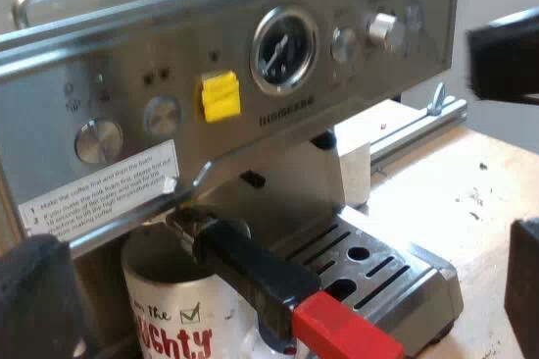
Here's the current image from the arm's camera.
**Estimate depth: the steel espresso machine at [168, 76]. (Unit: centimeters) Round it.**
Somewhere near 25cm.

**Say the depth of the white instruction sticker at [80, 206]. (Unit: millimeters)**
Looks like 239mm.

